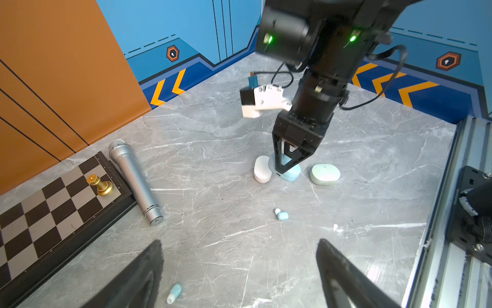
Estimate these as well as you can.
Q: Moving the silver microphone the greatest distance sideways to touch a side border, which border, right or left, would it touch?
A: right
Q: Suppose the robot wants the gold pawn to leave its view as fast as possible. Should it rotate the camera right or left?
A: right
